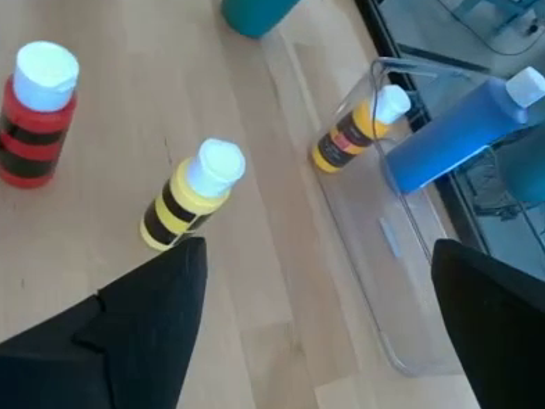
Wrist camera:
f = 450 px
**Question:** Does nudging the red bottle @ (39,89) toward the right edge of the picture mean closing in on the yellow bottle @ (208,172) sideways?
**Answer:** Yes

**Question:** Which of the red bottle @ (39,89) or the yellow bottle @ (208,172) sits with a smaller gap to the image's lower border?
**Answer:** The yellow bottle

